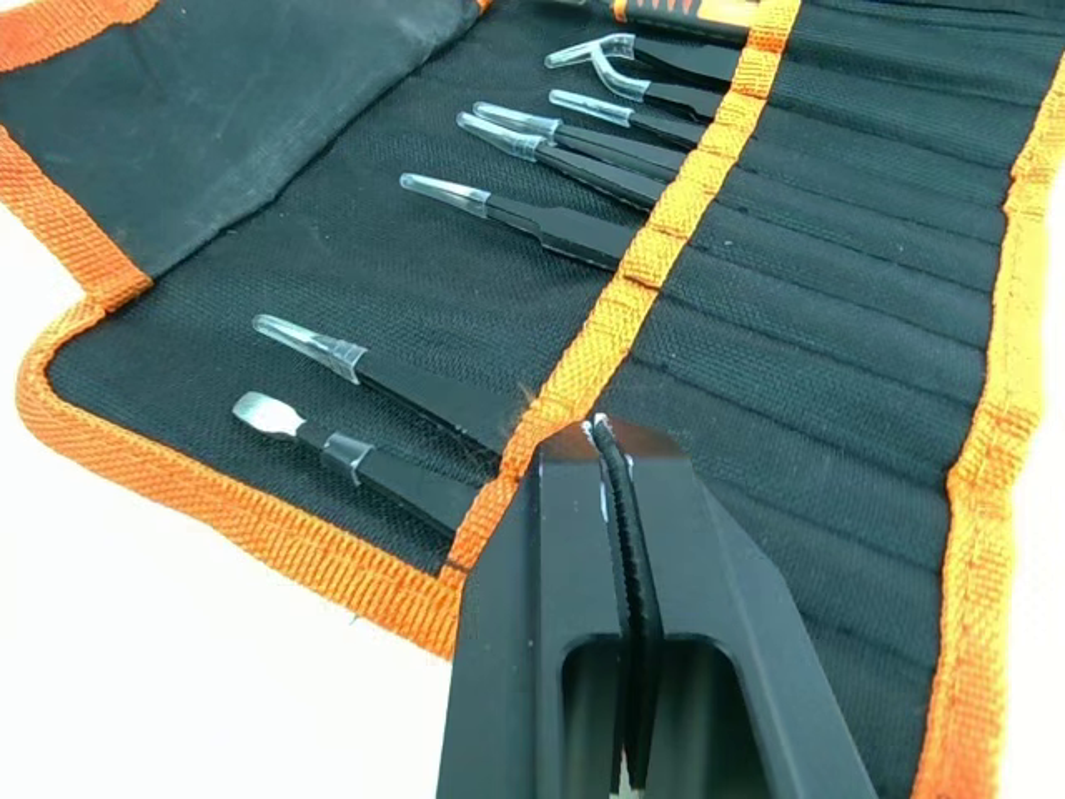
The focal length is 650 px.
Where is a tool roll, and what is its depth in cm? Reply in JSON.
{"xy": [205, 153], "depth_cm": 14.6}
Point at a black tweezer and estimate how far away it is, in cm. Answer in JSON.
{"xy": [583, 237], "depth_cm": 13.8}
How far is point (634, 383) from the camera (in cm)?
11.9
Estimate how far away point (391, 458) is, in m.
0.110
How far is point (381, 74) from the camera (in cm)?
17.3
